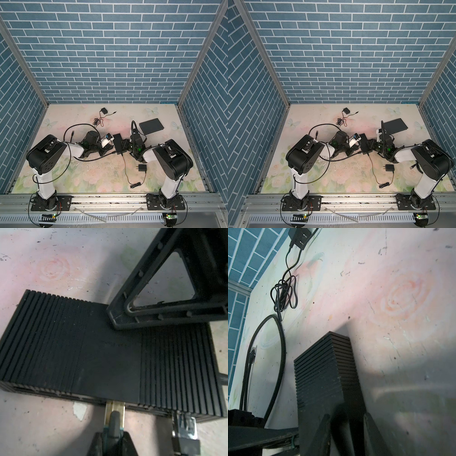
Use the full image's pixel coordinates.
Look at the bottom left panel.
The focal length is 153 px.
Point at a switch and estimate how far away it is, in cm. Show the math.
Location: (105, 352)
Endpoints: (1, 337), (219, 373)
Apparent size = sqrt((219 - 1)^2 + (373 - 337)^2) = 221 px
Real size: about 14.3 cm
Depth = focal length * real size / apparent size = 153 * 14.3 / 221 = 9.9 cm
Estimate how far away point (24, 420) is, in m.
0.101
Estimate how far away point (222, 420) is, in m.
0.111
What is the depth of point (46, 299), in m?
0.115
